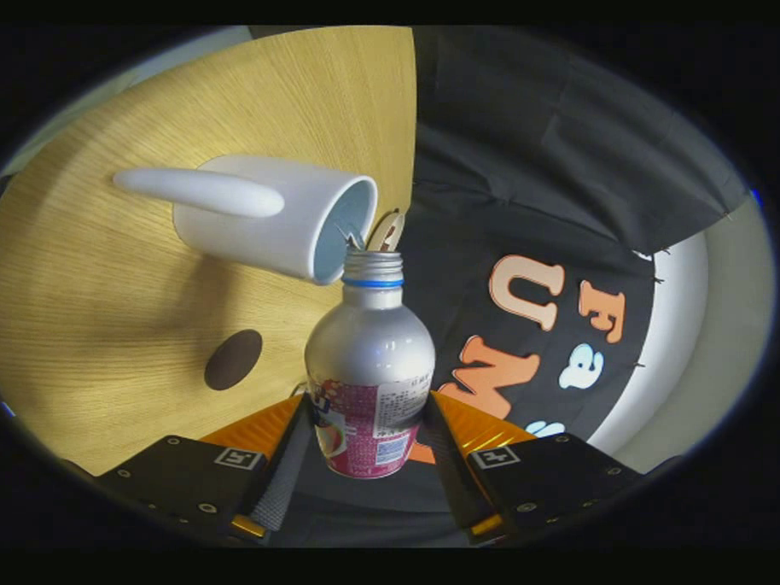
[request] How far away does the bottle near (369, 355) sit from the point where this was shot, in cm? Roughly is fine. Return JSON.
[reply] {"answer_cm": 11}
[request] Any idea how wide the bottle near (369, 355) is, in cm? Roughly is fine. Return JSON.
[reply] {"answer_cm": 6}
